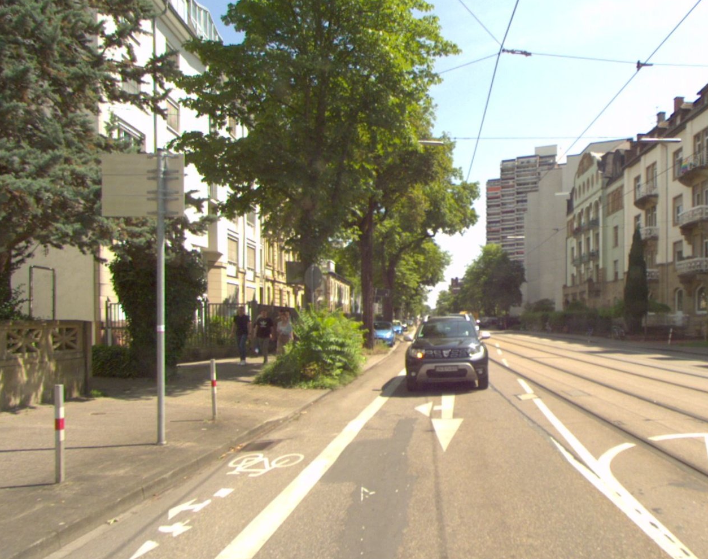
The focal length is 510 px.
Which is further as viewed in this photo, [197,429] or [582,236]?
[582,236]

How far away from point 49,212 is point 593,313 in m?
45.5

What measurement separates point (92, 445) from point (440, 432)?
14.9 feet

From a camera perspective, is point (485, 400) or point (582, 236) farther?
point (582, 236)

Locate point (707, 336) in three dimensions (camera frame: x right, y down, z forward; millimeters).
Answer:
(19847, 3081, 25234)

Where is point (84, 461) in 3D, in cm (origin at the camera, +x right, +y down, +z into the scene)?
(-299, 213, 657)

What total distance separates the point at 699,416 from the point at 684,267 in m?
31.6

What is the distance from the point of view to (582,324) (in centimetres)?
4509

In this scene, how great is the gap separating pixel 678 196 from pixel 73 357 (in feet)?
130

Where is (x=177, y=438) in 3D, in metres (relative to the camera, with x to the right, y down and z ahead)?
(-2.33, 2.22, 7.63)

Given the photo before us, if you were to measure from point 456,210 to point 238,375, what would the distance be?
2001cm

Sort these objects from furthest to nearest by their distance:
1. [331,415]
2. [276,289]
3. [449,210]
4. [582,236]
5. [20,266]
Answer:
[582,236]
[276,289]
[449,210]
[20,266]
[331,415]

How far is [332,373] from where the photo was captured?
13004 millimetres

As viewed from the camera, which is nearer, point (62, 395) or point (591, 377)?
point (62, 395)

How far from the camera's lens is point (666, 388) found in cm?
1029

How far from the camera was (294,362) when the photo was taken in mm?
12484

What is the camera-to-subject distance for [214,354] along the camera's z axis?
21382mm

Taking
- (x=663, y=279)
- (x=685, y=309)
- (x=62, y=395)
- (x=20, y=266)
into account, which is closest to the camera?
(x=62, y=395)

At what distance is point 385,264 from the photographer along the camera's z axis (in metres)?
35.3

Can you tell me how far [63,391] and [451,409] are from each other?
271 inches

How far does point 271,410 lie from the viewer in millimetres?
10058

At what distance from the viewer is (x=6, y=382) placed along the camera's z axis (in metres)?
9.04

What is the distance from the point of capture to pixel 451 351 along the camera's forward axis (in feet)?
34.2
